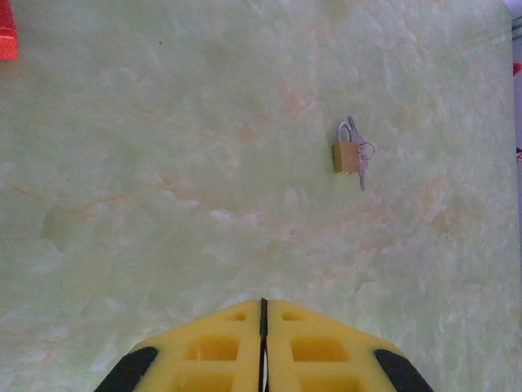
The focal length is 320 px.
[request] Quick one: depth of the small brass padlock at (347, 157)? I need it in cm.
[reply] It's about 25.8 centimeters away.
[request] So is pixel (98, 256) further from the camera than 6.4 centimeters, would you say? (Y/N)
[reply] Y
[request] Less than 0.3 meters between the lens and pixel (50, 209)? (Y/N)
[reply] Y
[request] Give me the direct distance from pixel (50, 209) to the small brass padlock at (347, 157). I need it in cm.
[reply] About 20.4 centimeters apart.
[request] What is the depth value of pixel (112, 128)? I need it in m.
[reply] Pixel (112, 128) sits about 0.161 meters away.
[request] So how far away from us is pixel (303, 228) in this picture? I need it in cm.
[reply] It's roughly 23.5 centimeters from the lens.
